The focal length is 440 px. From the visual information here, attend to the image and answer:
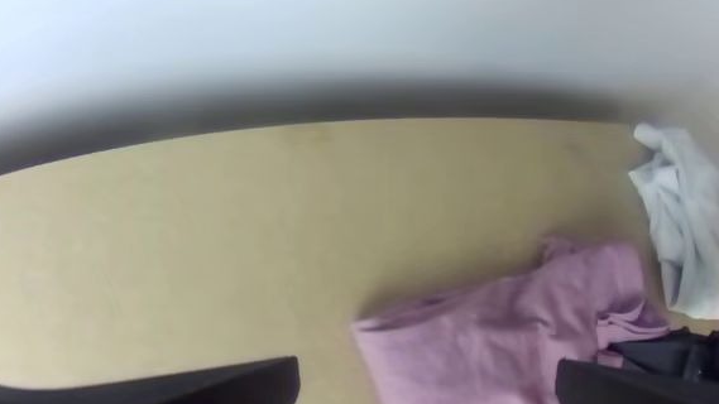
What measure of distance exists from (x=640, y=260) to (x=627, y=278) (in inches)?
3.31

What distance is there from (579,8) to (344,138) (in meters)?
0.347

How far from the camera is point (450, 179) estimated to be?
1.251 feet

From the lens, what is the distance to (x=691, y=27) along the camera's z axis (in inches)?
20.45

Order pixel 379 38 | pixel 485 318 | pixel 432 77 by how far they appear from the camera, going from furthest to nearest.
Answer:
pixel 432 77
pixel 379 38
pixel 485 318

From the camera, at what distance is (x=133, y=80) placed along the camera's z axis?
0.377m

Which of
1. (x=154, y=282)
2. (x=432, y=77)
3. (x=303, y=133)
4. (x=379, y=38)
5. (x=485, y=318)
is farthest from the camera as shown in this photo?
(x=432, y=77)

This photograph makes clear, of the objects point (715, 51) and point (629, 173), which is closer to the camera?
point (629, 173)

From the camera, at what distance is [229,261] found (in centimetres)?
28.9

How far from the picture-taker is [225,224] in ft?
0.987

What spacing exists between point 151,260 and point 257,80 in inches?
9.55

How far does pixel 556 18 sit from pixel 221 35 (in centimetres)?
38.4

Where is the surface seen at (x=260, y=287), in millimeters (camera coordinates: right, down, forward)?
(-68, 56, 288)

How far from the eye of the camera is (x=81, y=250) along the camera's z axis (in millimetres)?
259

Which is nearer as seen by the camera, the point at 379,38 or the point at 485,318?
the point at 485,318

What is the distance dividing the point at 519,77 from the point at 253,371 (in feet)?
1.935

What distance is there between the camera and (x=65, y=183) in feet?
0.902

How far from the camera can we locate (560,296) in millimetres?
330

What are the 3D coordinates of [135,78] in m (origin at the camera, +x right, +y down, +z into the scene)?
(-0.222, -0.125, 0.378)

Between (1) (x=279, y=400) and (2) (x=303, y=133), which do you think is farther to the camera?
(2) (x=303, y=133)

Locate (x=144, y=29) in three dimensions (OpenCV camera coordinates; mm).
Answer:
(-194, -157, 334)

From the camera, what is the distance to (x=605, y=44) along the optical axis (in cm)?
54.0

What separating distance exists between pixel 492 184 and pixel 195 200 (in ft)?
0.853
